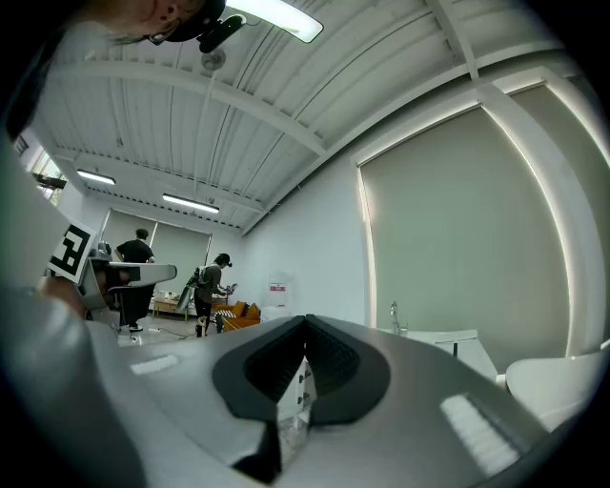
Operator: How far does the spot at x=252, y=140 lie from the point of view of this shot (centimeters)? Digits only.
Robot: 161.2
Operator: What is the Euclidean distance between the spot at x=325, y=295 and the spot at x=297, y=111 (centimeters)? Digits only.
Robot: 202.5
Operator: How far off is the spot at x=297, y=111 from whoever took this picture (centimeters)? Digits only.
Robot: 127.0
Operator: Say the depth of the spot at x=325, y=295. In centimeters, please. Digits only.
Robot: 140.9
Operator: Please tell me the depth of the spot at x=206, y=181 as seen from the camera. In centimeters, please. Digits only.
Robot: 228.5
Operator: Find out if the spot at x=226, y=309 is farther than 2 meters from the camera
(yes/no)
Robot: yes
